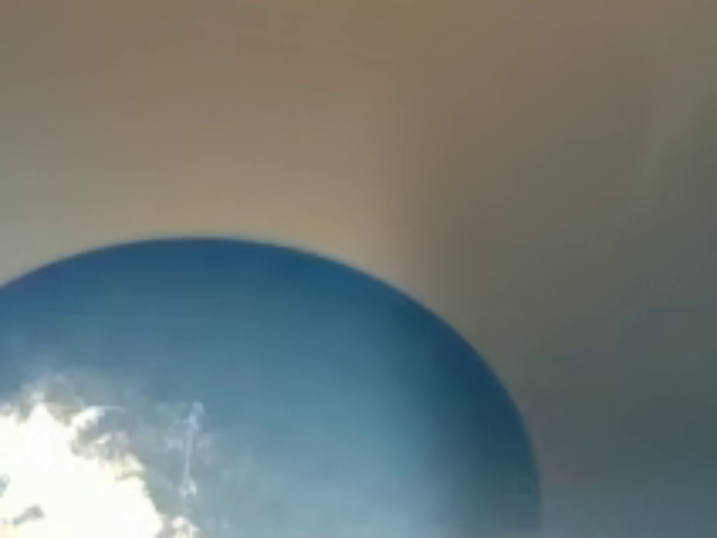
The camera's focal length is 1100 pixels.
What distance is there between the point at <434, 468> and the point at <695, 194>? (in millimeters)
24mm
the depth at the point at <258, 164>? (in millimeters)
66mm
Let me know the depth of the point at <573, 414>. (in millimeters)
76mm
Estimate depth: the point at <539, 194>. (in millimeters)
69mm
Camera distance of the point at <695, 194>? (in millimeters)
70mm
What's the distance to the point at <580, 255> from the camera position? (in millimeters)
71mm
Could you work out the distance between the point at <573, 414> and the point at <539, 194>? (in millimeters)
16mm
What distance separates the point at <434, 468> from the camera? (in millimeters)
77mm
